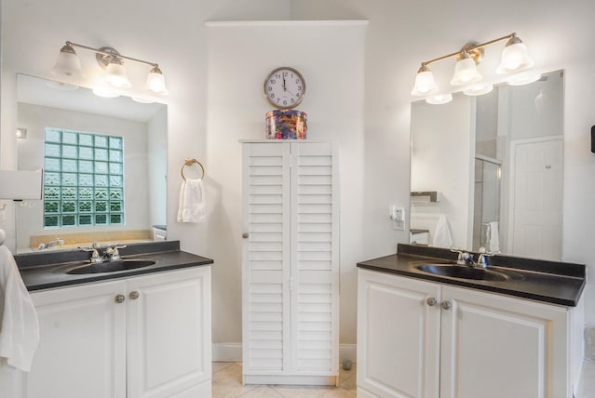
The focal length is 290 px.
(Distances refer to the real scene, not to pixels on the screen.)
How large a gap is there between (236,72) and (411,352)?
2.21 m

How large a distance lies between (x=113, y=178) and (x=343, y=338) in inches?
79.8

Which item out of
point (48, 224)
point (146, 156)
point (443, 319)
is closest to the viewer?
point (443, 319)

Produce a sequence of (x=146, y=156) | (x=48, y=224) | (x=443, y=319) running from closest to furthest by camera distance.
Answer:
1. (x=443, y=319)
2. (x=48, y=224)
3. (x=146, y=156)

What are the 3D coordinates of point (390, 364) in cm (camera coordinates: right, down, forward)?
(52, 92, 162)

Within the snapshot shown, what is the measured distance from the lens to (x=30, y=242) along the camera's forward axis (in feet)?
5.37

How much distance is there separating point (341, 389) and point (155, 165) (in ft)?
6.55

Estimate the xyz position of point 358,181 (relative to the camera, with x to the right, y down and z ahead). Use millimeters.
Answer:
(475, -133, 2255)

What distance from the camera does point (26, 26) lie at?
64.1 inches

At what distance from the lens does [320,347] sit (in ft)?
6.29

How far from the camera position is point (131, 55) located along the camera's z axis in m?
1.98

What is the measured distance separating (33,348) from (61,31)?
5.67 feet

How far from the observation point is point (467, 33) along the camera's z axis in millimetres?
1847

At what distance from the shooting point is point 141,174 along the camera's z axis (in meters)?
2.05

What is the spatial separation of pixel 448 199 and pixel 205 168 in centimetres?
175

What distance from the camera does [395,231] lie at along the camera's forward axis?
2147mm

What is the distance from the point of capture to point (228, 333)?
7.55 feet

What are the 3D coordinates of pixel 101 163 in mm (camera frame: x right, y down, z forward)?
(-1270, -233, 1897)

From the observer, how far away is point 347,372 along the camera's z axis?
2143mm

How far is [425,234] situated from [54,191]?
7.68 feet

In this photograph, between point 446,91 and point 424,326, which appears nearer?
point 424,326

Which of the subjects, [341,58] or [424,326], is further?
[341,58]

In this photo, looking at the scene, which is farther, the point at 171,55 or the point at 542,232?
the point at 171,55
